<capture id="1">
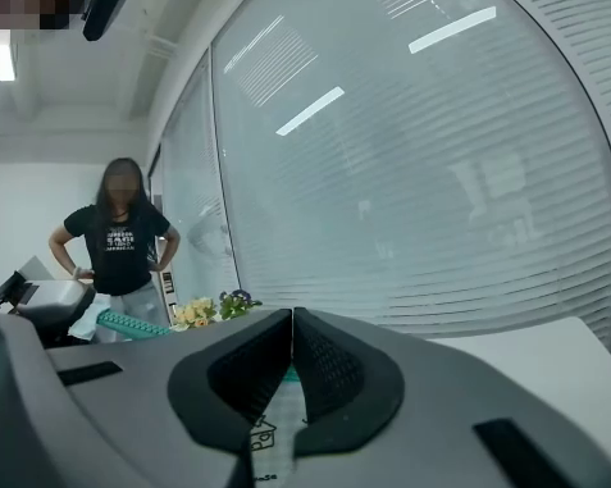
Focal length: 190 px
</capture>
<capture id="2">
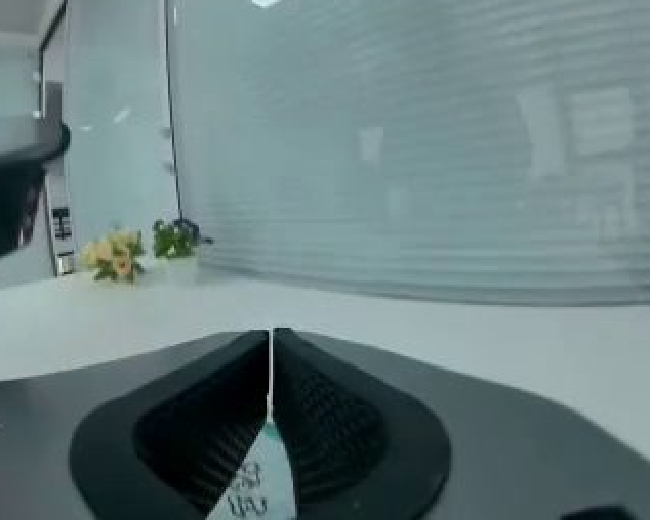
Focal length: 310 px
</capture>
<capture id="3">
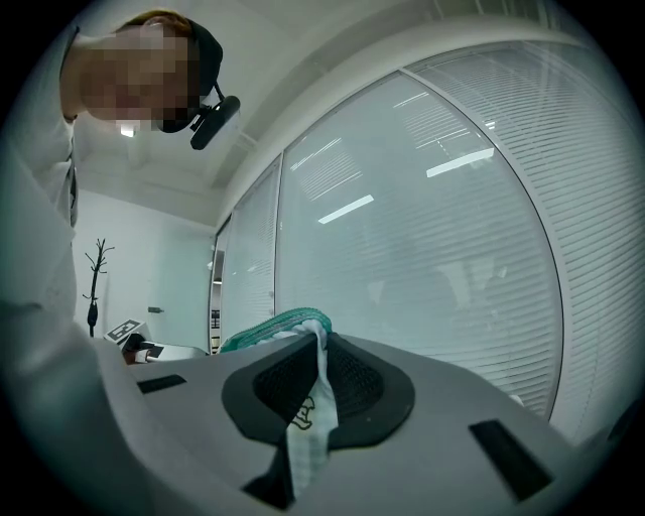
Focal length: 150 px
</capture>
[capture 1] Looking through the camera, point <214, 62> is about 72 centimeters away.
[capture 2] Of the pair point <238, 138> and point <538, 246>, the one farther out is point <238, 138>.
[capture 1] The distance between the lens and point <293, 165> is 52 centimeters.
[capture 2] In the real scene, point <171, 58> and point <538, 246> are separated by 92 centimeters, point to point.
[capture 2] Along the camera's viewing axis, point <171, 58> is 65 centimeters out.
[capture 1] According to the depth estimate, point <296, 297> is 60 centimeters from the camera.
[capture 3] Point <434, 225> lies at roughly 38 centimeters from the camera.
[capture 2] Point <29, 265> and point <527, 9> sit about 293 centimeters from each other.
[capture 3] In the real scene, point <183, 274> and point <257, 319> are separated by 195 centimeters, point to point.
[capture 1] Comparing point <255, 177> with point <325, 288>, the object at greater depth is point <255, 177>.
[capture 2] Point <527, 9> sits 30 centimeters from the camera.
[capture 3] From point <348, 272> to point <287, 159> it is 104 centimeters.
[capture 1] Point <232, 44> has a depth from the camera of 61 centimeters.
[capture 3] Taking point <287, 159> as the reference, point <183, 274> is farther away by 77 centimeters.
